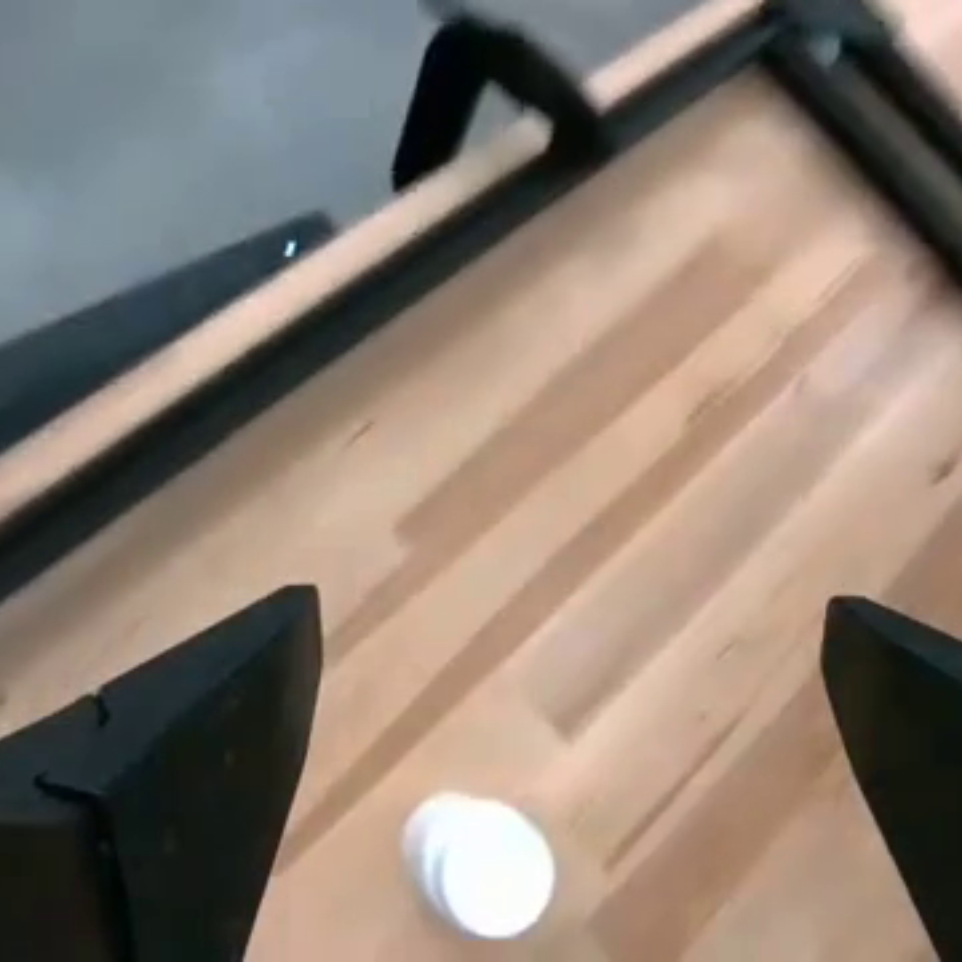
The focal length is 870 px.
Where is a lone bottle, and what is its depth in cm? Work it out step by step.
Location: (479, 864)
Opposite edges: (438, 912), (520, 810)
Span in pixels = √((520 − 438)² + (912 − 810)²) = 131 px
Physical span ≈ 3.9 cm
Depth = focal length × physical span / span in pixels = 870 × 3.9 / 131 = 25.9 cm
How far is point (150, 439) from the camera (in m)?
0.334
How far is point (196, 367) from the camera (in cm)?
34.6
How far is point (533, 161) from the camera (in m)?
0.410
